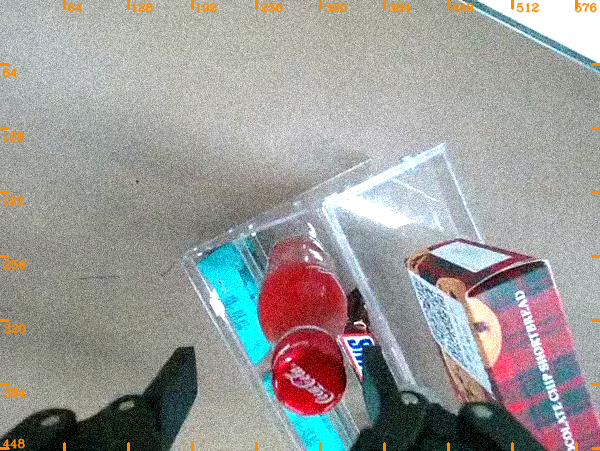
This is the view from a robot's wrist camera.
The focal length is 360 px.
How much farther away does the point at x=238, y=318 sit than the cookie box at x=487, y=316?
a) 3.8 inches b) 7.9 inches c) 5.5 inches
b
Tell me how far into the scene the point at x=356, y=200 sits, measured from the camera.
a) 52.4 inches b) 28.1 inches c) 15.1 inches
c
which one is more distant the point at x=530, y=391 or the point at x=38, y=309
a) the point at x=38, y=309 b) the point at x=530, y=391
a
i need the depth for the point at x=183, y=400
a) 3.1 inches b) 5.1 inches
b
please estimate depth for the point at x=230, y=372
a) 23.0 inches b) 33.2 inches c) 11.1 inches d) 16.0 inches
d
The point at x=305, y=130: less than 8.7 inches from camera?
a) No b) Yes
a
